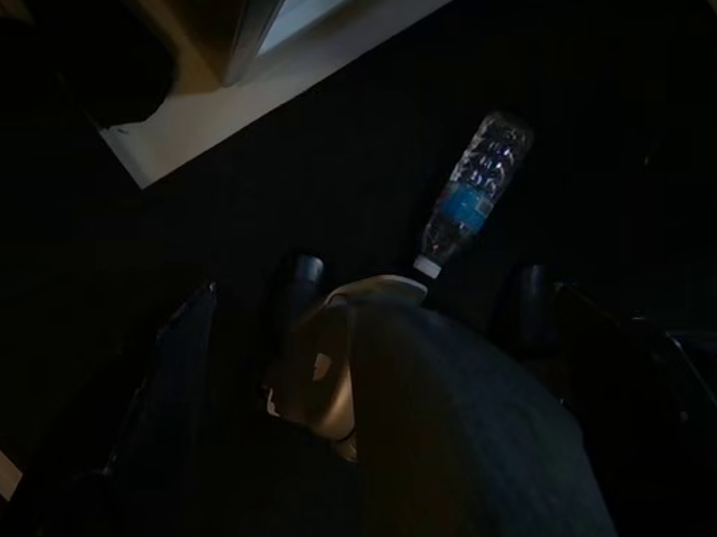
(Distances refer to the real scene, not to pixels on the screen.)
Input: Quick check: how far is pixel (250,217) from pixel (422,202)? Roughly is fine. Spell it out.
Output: Eight inches.
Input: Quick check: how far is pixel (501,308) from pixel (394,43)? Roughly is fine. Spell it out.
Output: Thirteen inches.
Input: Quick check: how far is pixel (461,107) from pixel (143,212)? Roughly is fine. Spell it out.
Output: Fourteen inches.
